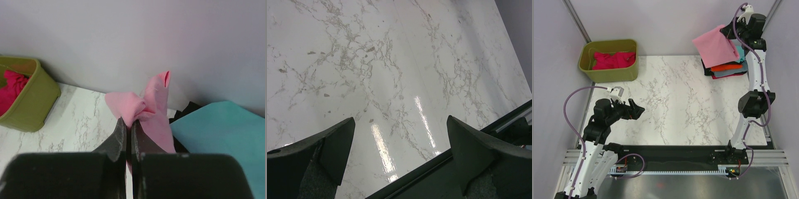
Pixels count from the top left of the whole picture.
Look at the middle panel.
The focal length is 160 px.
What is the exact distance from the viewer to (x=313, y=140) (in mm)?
89

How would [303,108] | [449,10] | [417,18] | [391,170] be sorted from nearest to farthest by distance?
1. [303,108]
2. [391,170]
3. [417,18]
4. [449,10]

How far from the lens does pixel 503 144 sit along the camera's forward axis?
3.33 inches

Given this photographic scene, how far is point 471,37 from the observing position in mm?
567

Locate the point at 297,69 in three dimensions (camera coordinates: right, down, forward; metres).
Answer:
(-0.201, -0.058, 0.308)

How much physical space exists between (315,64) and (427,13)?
0.361 metres

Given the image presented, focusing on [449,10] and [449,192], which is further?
[449,10]

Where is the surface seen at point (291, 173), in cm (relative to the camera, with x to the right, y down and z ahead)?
(-4.4, 3.0, 6.5)

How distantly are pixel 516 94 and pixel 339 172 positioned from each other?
707 millimetres

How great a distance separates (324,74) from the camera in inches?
12.91

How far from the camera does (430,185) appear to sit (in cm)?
38.0

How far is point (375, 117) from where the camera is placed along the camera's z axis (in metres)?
0.357

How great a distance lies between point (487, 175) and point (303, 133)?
0.308 meters

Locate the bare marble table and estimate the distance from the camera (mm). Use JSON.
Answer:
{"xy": [370, 62], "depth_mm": 378}

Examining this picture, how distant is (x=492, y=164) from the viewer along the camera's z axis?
2.93 inches

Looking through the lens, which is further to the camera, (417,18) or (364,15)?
(417,18)

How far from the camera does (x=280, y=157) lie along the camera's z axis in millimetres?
60

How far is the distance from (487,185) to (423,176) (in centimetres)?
33.1
